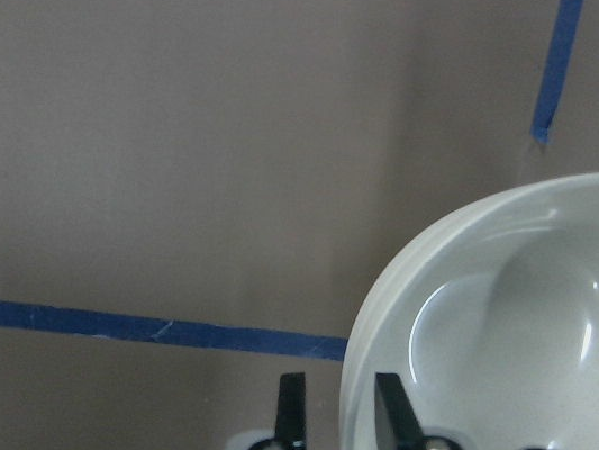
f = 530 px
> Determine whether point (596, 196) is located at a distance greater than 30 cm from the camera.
No.
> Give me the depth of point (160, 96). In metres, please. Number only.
0.197
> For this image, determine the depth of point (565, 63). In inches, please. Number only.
8.4
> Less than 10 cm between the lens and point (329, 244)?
No.
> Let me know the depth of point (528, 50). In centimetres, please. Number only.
21.0
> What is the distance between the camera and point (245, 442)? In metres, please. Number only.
0.225
